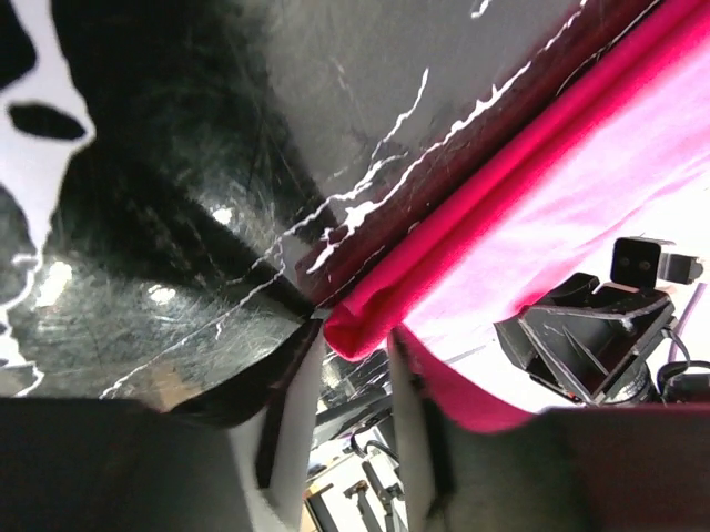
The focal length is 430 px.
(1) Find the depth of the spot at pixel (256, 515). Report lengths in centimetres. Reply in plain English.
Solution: Roughly 6.5 centimetres.
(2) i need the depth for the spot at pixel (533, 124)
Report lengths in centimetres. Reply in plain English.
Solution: It's about 11.0 centimetres away.
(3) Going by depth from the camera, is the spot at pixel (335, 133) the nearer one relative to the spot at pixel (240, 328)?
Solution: yes
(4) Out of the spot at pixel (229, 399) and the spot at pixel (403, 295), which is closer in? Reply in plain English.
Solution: The spot at pixel (229, 399) sits closer.
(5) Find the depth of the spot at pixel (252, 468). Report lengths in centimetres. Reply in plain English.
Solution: It's 5.4 centimetres away.
